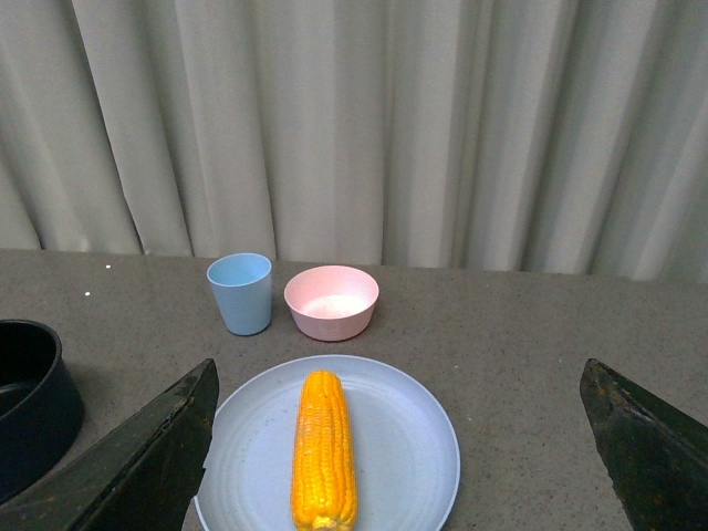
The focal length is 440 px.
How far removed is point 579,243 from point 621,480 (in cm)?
65.5

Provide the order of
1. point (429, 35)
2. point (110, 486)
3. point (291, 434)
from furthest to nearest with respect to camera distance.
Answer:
point (429, 35), point (291, 434), point (110, 486)

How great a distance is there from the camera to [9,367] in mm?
456

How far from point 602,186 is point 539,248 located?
0.13 meters

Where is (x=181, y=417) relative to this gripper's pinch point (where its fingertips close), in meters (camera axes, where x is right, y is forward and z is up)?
(-0.040, -0.019, -0.005)

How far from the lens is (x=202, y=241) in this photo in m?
0.73

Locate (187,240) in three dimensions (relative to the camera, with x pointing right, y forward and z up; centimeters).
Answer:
(-27.7, 72.9, 5.0)

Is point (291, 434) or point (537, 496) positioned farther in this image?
point (291, 434)

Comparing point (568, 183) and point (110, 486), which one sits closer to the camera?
point (110, 486)

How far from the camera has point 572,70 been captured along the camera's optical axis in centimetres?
58.1

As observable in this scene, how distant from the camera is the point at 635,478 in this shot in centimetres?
8.2

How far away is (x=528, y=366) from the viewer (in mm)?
503

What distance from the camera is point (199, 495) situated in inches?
13.48

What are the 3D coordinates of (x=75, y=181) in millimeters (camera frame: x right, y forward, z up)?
(-425, 665, 135)

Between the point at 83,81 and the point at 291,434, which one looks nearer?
the point at 291,434

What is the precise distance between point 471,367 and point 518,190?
28.3 centimetres

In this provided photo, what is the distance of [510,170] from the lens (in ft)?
2.06

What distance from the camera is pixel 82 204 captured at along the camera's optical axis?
0.69m

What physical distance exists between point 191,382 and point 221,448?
34.1cm

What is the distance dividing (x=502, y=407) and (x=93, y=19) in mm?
655

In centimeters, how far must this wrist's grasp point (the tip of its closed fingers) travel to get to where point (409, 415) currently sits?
35.2

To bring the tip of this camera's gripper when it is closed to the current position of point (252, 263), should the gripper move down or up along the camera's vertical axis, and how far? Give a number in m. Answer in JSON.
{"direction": "up", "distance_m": 0.032}

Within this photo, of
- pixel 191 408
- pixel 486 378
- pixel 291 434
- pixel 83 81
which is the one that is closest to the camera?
pixel 191 408

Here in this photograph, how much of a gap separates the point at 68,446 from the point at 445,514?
0.35 m

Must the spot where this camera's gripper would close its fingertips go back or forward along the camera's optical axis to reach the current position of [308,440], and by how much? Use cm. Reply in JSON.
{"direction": "forward", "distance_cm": 26.1}

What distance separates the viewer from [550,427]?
430 mm

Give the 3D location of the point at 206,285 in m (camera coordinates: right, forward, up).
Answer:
(-0.221, 0.657, -0.023)
